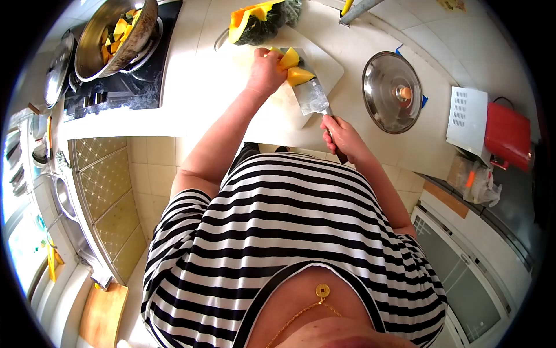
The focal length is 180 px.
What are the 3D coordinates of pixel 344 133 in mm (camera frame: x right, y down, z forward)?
(142, -103, 336)

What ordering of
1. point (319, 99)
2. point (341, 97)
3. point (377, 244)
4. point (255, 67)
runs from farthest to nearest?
point (341, 97) → point (319, 99) → point (255, 67) → point (377, 244)

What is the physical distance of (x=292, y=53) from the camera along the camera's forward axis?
0.319 m

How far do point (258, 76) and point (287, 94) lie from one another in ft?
0.618

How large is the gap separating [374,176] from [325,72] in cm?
35.2

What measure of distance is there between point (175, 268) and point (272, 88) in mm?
330

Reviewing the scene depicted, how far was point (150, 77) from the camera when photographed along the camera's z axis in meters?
0.384

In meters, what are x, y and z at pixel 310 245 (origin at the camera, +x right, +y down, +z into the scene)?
(0.038, 0.067, 0.182)

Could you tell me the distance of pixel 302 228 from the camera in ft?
0.620

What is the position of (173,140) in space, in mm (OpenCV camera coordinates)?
(-777, -338, 1179)

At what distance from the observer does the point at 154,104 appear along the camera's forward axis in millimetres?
427

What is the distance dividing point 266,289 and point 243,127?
27.9cm

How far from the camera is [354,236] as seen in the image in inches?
7.12

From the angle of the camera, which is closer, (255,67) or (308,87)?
(255,67)

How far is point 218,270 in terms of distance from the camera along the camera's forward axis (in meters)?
0.146

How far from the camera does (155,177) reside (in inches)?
50.24

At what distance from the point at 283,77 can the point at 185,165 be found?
0.855 feet

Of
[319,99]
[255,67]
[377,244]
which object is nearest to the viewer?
[377,244]

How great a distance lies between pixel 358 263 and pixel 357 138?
0.844 feet

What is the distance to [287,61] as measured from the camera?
1.065 feet

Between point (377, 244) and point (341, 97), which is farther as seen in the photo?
point (341, 97)

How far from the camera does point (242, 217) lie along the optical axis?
7.31 inches
